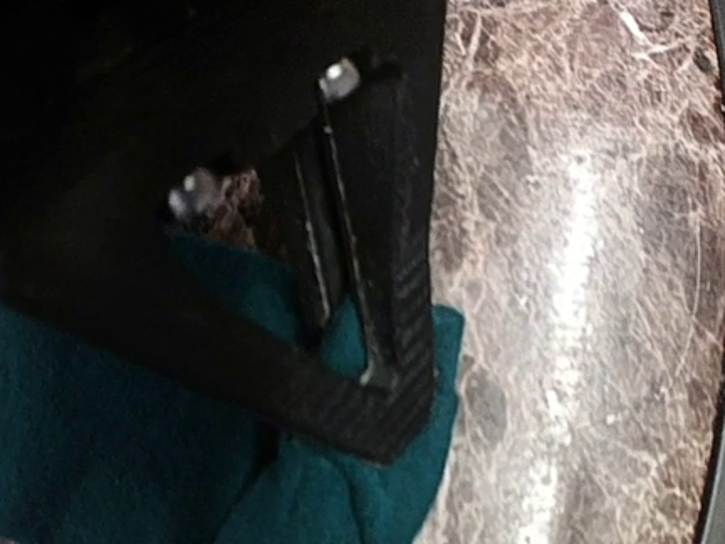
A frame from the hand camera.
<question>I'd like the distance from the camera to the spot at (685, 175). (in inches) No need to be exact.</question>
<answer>Looks like 5 in.</answer>
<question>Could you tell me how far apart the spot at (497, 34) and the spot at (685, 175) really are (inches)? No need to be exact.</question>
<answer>Roughly 2 in.</answer>
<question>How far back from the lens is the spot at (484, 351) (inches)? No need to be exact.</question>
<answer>The camera is 5 in from the spot at (484, 351).</answer>
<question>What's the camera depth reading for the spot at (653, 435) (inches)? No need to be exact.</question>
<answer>Estimated at 4 in.</answer>
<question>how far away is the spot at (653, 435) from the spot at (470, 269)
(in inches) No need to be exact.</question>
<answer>My estimate is 2 in.</answer>
